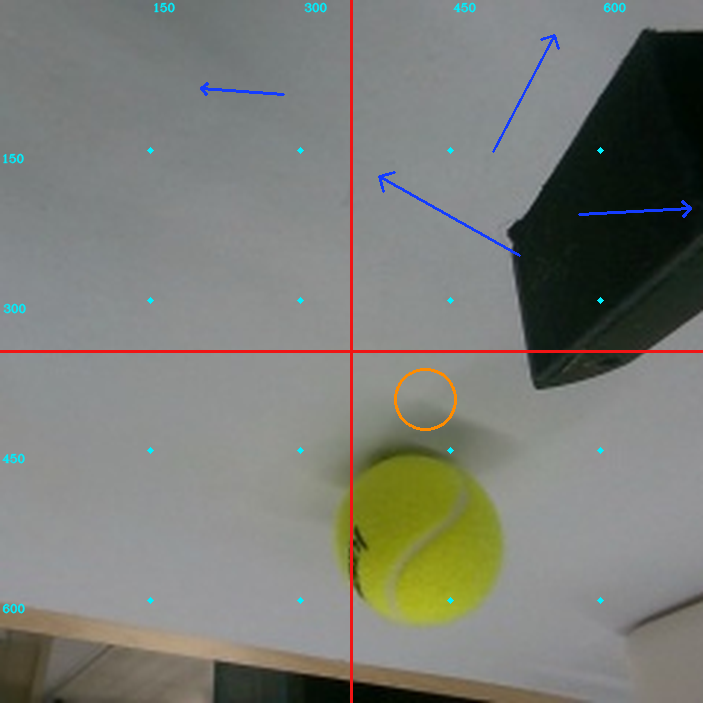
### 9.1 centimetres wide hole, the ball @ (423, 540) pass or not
yes

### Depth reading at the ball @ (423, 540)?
around 23.1 centimetres

